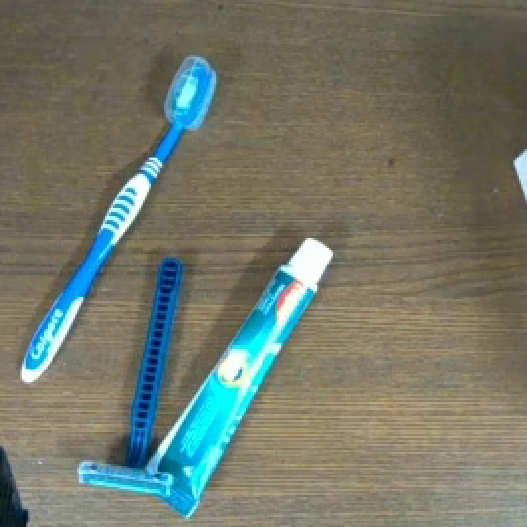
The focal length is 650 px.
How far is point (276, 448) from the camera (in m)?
0.32
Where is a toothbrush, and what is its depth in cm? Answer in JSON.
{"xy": [195, 84], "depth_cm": 33.8}
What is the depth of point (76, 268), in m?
0.33
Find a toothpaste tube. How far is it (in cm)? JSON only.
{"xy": [189, 454], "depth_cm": 30.4}
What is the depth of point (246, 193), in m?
0.35
